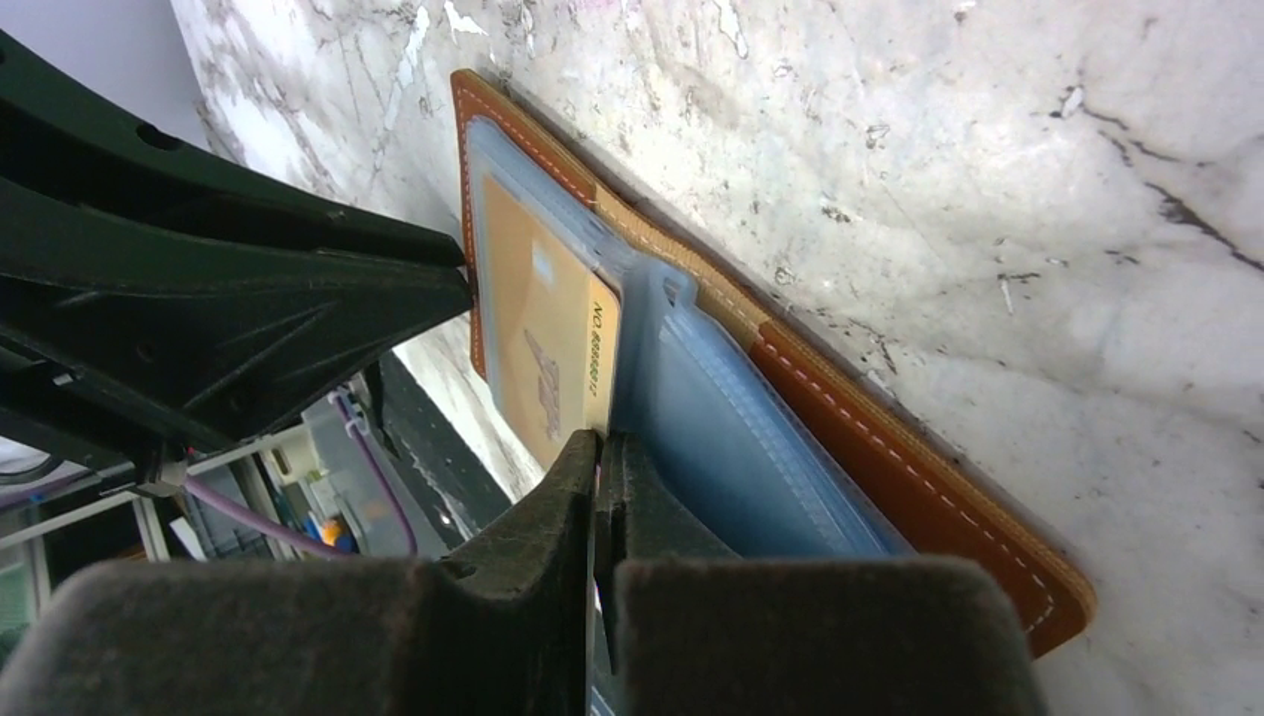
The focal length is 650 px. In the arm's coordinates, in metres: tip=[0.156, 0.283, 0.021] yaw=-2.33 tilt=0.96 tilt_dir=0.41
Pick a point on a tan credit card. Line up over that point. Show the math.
Tan credit card: pixel (550, 305)
Going straight down, the gripper lands at: (645, 423)
Error right in the picture: about -0.017 m
Error up in the picture: about 0.029 m
Picture right, in the arm's axes = (cos(yaw), sin(yaw)) = (cos(-2.33), sin(-2.33)) = (-0.688, -0.725)
Picture up, in the arm's axes = (-sin(yaw), cos(yaw)) = (0.725, -0.688)
Move = error right * picture right + error up * picture up = -0.017 * (-0.688, -0.725) + 0.029 * (0.725, -0.688) = (0.033, -0.008) m
New position = tip + move = (0.156, 0.283) + (0.033, -0.008) = (0.189, 0.275) m
Distance to move = sqrt(0.033^2 + (-0.008)^2) = 0.034 m
Lined up already (within 0.02 m)? 0.034 >= 0.02, so no
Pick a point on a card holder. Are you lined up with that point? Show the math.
Card holder: pixel (945, 515)
Going straight down, the gripper lands at: (645, 423)
Error right in the picture: about 0.072 m
Error up in the picture: about 0.030 m (as if seen from straight overhead; perspective puts the point's pixel below the landing spot)
Picture right, in the arm's axes = (cos(yaw), sin(yaw)) = (cos(-2.33), sin(-2.33)) = (-0.688, -0.725)
Picture up, in the arm's axes = (-sin(yaw), cos(yaw)) = (0.725, -0.688)
Move = error right * picture right + error up * picture up = 0.072 * (-0.688, -0.725) + 0.030 * (0.725, -0.688) = (-0.028, -0.073) m
New position = tip + move = (0.156, 0.283) + (-0.028, -0.073) = (0.128, 0.210) m
Distance to move = sqrt((-0.028)^2 + (-0.073)^2) = 0.078 m
Lined up (within 0.02 m)? 0.078 >= 0.02, so no
